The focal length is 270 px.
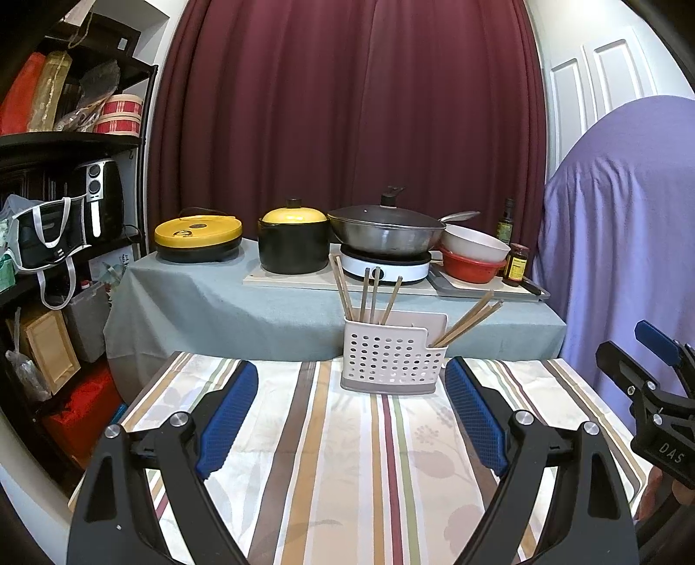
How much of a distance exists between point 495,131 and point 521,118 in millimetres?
160

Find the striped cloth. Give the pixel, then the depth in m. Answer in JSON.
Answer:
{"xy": [348, 456], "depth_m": 0.333}

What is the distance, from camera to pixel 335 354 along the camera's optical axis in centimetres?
61.8

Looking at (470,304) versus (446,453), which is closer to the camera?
(446,453)

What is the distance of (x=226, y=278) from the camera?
0.648m

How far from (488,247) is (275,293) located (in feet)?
1.863

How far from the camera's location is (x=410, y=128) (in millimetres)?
882

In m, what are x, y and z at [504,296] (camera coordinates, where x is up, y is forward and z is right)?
(-0.010, 0.684, 0.445)

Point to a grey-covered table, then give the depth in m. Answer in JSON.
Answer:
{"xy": [261, 304], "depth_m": 0.611}

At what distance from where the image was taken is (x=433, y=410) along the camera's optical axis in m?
0.431

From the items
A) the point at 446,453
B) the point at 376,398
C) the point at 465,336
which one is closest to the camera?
the point at 446,453

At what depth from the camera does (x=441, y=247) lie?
74.6cm

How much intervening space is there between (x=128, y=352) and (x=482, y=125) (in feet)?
5.147

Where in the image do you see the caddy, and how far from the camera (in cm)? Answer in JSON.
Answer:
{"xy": [393, 363], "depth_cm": 44.9}

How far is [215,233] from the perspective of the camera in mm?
677

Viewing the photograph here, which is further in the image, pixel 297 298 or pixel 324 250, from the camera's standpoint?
pixel 324 250

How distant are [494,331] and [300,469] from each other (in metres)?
0.550

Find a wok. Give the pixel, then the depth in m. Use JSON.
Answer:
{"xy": [385, 233], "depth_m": 0.596}

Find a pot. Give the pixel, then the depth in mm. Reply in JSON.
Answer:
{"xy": [293, 241], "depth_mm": 677}

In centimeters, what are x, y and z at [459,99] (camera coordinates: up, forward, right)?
(81.1, 83.0, 45.5)

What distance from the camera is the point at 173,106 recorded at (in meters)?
0.742

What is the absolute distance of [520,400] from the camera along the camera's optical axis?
438 millimetres
